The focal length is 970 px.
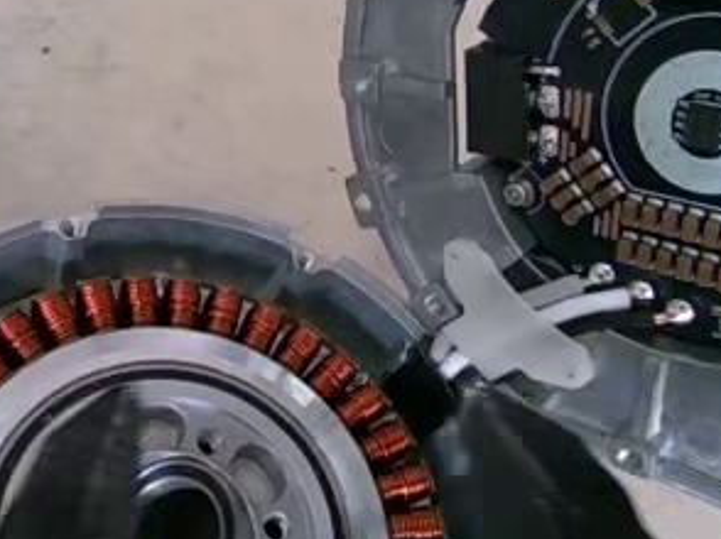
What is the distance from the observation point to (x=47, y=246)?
0.363 ft

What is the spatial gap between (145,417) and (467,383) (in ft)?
0.125

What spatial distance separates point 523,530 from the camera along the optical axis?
0.264 feet

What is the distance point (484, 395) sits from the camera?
11.2cm

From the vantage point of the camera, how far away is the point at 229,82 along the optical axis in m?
0.166

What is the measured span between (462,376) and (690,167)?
1.38 inches

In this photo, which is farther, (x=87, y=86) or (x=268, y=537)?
(x=87, y=86)

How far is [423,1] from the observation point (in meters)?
0.106

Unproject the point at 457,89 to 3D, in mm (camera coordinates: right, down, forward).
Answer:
(10, -20, 109)

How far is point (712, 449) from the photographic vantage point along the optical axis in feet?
0.343

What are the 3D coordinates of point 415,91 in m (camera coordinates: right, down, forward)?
(0.006, -0.020, 0.110)

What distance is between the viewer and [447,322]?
4.57 inches

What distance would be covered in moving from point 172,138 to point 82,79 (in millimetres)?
18

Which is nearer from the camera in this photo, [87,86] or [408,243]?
[408,243]

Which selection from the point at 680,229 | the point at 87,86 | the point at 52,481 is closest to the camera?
the point at 52,481

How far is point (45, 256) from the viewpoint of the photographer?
11.2 cm

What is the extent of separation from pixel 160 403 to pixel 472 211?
0.041 m

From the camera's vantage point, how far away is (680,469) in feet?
0.351

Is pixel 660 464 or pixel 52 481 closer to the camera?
pixel 52 481

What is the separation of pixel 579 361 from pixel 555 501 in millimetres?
31

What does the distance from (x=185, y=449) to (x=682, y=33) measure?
67 mm

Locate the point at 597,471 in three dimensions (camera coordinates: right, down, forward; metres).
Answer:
(0.019, 0.017, 0.084)

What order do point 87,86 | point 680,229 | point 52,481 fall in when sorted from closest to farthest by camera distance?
point 52,481
point 680,229
point 87,86
